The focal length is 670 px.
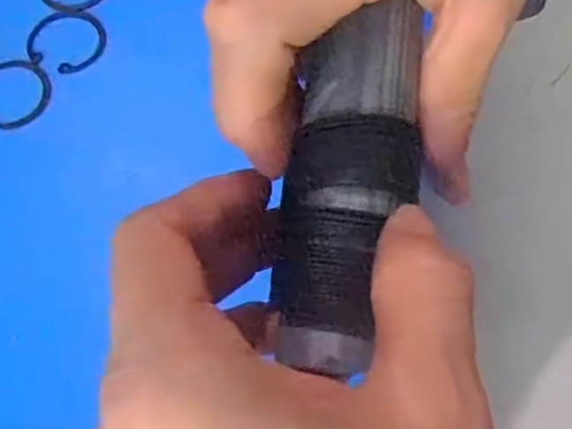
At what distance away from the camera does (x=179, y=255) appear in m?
0.138

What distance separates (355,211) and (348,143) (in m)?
0.020

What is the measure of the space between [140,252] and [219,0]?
54 millimetres

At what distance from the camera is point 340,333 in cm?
15.6

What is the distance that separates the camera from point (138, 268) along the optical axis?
0.133 m

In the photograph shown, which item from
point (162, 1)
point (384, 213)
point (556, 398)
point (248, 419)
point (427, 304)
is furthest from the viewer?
point (162, 1)

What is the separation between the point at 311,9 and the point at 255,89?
0.067ft

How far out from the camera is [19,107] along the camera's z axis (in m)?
0.311

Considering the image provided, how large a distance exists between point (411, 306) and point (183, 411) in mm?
49

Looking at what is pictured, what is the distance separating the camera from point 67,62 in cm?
32.0

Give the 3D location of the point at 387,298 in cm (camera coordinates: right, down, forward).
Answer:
(2.0, 1.7, 13.5)

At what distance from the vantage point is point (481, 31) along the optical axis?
17.3cm

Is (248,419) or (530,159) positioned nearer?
(248,419)

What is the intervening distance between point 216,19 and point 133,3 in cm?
21.3

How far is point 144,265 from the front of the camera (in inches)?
5.26

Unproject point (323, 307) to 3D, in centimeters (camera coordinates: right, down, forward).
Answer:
(0.9, 2.2, 15.9)

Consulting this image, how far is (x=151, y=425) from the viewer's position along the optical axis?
109mm

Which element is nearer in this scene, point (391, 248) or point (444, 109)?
point (391, 248)

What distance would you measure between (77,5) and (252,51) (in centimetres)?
22.9

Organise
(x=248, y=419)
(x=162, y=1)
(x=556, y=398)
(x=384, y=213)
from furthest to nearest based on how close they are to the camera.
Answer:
1. (x=162, y=1)
2. (x=556, y=398)
3. (x=384, y=213)
4. (x=248, y=419)

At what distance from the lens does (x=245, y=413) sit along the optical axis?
0.106m

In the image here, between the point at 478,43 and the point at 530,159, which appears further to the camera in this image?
the point at 530,159

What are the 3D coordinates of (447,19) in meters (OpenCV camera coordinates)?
(0.041, -0.050, 0.172)
